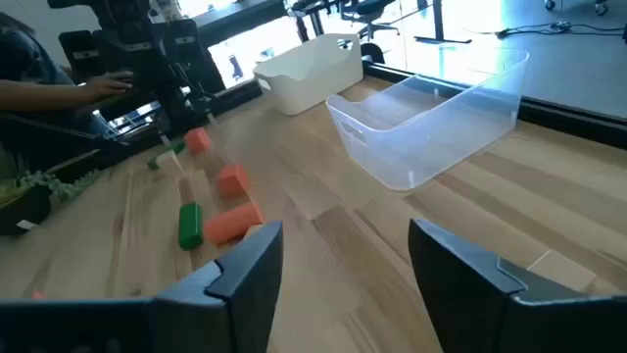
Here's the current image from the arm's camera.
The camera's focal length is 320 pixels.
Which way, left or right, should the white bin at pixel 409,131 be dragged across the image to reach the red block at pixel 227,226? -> Left.
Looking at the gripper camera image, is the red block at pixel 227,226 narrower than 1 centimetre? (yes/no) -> No.
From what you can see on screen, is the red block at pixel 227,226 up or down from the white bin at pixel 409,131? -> Down.
